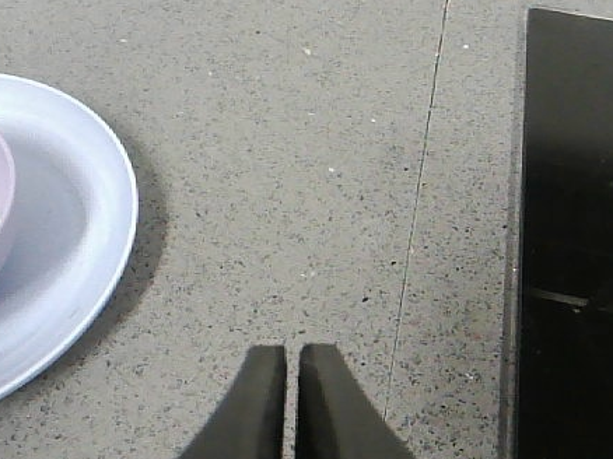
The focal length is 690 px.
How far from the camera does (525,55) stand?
1.612 ft

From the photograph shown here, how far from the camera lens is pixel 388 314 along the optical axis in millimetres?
364

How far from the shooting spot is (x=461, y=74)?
0.48 metres

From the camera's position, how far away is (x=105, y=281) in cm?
33.9

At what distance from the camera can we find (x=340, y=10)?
519 millimetres

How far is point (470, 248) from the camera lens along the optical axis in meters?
0.39

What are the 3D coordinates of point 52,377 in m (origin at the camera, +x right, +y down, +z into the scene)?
(-0.122, 0.071, 0.336)

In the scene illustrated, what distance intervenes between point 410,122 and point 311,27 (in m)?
0.12

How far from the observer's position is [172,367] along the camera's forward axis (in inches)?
13.42

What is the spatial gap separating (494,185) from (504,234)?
0.121ft

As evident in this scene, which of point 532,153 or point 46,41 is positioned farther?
point 46,41

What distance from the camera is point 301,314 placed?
0.36 meters

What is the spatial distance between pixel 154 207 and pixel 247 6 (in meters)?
0.20

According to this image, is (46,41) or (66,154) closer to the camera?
(66,154)

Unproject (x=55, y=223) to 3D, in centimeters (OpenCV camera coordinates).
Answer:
(-13.9, -0.4, 38.4)

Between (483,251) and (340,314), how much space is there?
0.302 feet

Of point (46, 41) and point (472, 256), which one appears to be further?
point (46, 41)

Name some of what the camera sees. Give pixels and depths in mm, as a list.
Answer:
- black hob (603, 329): 359 mm
